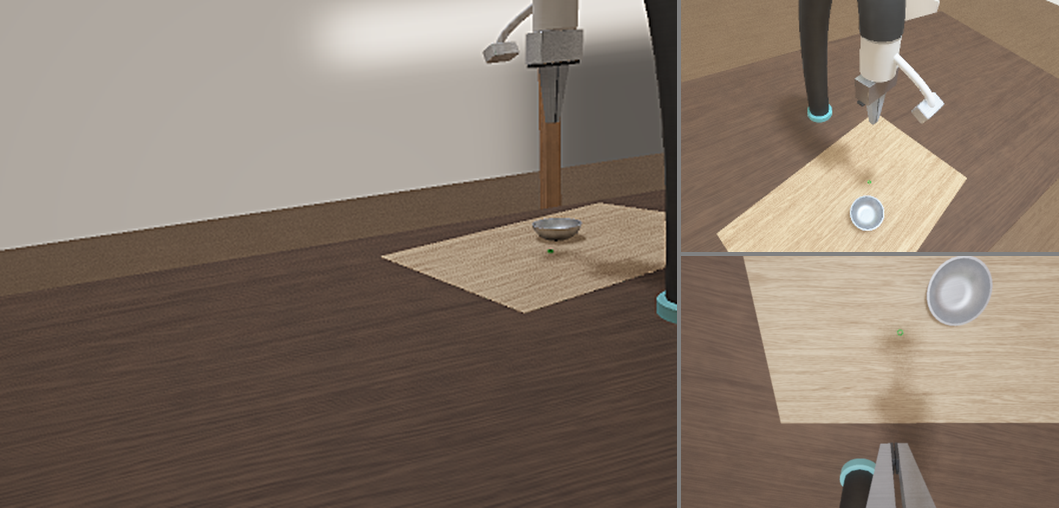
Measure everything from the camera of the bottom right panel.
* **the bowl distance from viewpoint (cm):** 31
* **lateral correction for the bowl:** right
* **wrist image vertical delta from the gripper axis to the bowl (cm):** 9 up
